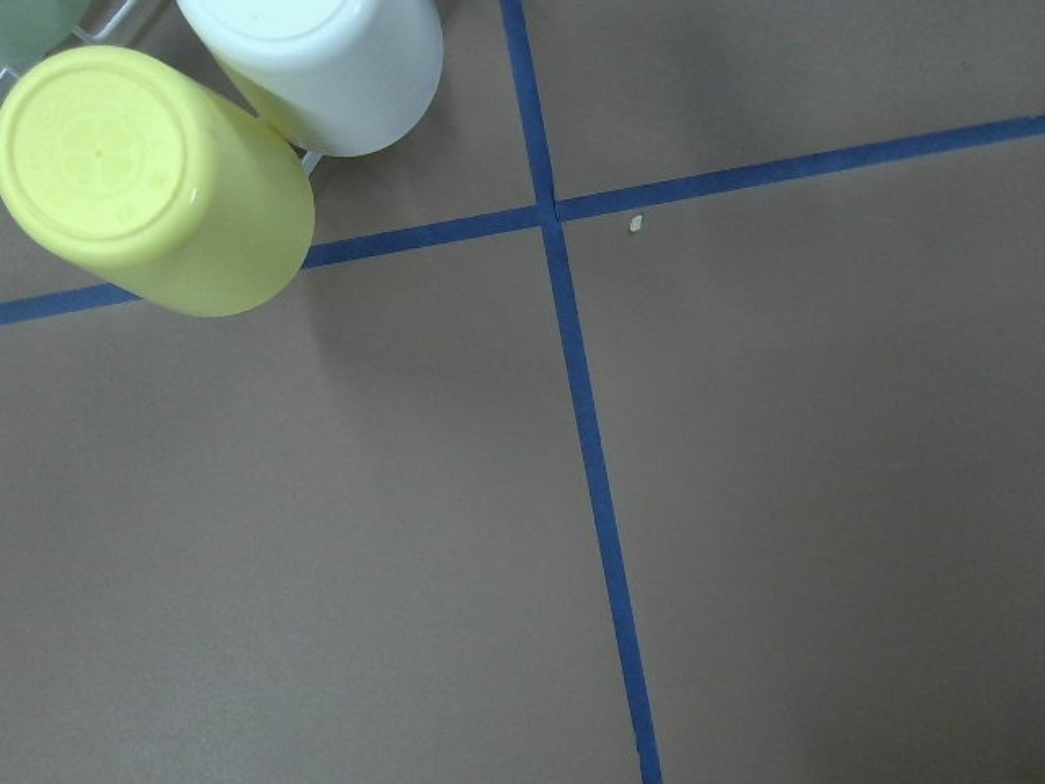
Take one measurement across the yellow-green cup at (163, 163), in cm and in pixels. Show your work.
True span ≈ 5.8 cm
Endpoints: (101, 277), (204, 89)
Apparent span = sqrt((204 - 101)^2 + (277 - 89)^2) = 214 px
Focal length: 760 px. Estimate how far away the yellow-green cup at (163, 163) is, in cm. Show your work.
Distance = focal length * true span / apparent span = 760 * 5.8 / 214 = 20.6 cm
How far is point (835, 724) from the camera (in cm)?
37.1
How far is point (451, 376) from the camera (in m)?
0.36
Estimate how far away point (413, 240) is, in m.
0.35
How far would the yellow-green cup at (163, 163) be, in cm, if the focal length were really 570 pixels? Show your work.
Distance = focal length * true span / apparent span = 570 * 5.8 / 214 = 15.4 cm
